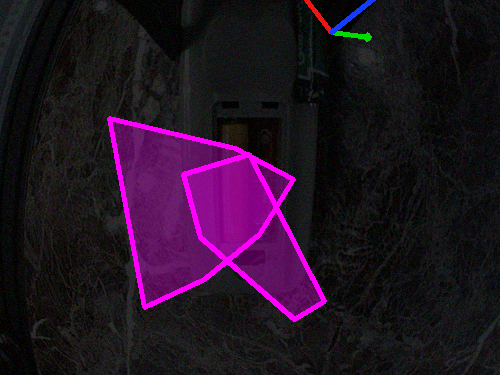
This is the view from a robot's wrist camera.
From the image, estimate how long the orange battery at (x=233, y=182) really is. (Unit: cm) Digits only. 3.9
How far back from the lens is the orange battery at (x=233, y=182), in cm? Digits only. 8.3
